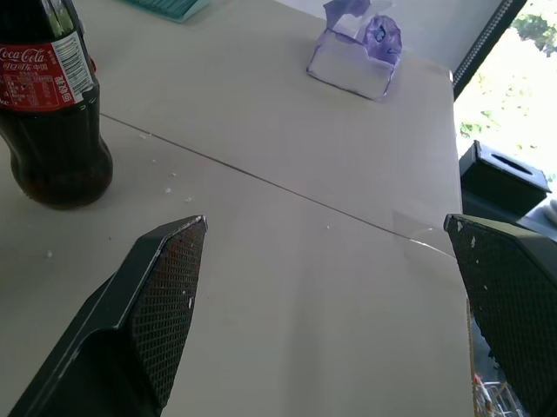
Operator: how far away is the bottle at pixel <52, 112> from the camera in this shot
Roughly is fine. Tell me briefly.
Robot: Roughly 7 inches from the viewpoint.
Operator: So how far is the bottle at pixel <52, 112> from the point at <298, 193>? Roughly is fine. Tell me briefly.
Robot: Looks like 8 inches.
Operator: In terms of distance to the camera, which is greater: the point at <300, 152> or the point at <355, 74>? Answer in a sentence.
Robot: I think the point at <355, 74>.
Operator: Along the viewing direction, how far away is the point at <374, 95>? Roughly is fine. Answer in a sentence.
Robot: It's about 18 inches away.
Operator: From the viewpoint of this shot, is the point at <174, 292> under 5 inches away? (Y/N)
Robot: Y.
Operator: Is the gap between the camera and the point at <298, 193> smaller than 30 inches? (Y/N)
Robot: Y.
